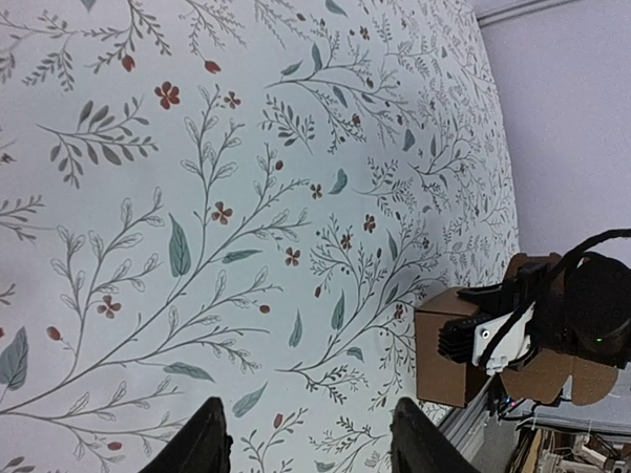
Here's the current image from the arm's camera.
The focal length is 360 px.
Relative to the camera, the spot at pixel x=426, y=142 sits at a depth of 40cm.
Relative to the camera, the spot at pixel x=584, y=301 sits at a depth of 19cm.
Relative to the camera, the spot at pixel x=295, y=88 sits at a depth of 26cm.
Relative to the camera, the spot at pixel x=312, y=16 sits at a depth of 28cm.
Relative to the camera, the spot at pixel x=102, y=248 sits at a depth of 16cm.
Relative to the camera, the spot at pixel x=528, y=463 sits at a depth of 85cm.
